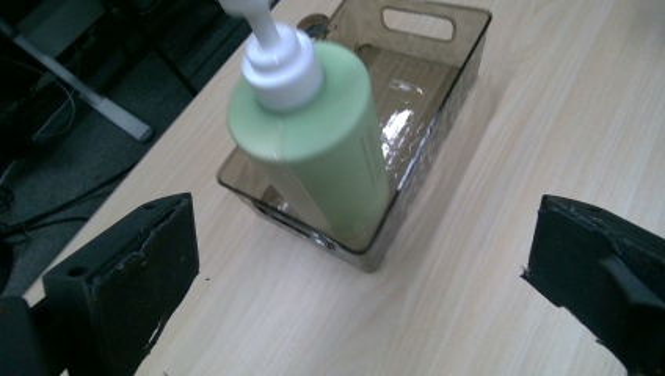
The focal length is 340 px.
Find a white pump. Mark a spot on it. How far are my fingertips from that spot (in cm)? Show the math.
Where the fingertips would meet: pixel (361, 210), depth: about 11.4 cm
White pump: pixel (283, 72), depth: about 15.8 cm
Ahead = object depth - fingertip depth = 15.8 - 11.4 = 4.4 cm
Right of the fingertips: about -3.3 cm
Down from the fingertips: about -6.1 cm
Total distance = sqrt(ahead^2 + right^2 + down^2) = sqrt(4.4^2 + (-3.3)^2 + (-6.1)^2) = 8.2 cm
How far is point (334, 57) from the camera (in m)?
0.180
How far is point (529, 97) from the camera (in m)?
0.357
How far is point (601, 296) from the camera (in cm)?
6.9
